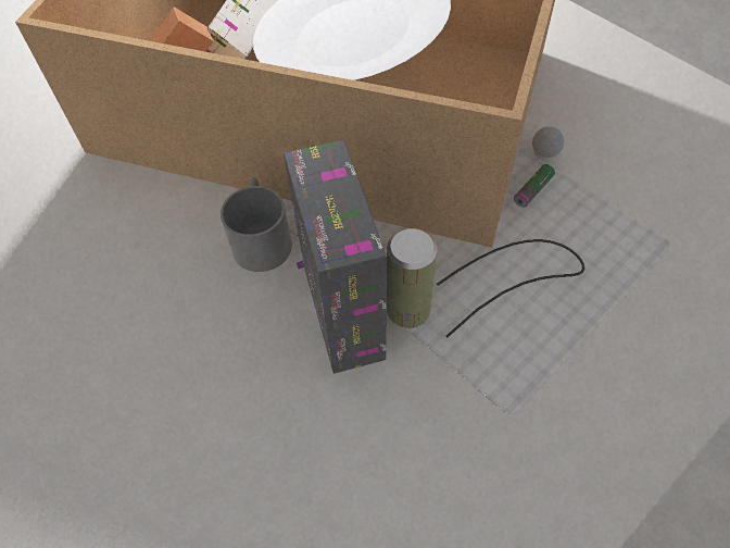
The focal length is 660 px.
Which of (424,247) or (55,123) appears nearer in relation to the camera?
(424,247)

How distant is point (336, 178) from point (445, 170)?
0.170 meters

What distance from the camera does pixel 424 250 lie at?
0.691 meters

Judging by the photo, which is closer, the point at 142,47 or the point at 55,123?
the point at 142,47

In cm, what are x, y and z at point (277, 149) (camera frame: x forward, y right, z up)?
(82.7, -10.9, 15.5)

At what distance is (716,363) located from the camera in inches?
29.92

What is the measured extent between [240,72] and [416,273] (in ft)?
0.978

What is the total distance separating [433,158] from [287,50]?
270mm

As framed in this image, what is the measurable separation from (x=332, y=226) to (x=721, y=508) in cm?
125.0

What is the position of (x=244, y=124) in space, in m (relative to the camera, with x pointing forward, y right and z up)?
(0.807, -0.146, 0.182)

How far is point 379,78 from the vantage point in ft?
3.390

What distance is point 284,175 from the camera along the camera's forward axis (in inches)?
34.08

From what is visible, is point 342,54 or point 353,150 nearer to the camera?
point 353,150

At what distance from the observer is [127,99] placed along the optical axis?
2.745 ft

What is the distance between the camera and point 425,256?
68.7cm

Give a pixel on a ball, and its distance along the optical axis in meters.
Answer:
(548, 141), 0.904 meters

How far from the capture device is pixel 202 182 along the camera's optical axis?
0.932 meters

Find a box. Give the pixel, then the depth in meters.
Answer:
(340,254), 0.597 meters

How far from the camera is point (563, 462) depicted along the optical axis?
702 millimetres

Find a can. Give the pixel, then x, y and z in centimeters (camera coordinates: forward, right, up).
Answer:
[410,276], at (69.5, 4.7, -0.3)
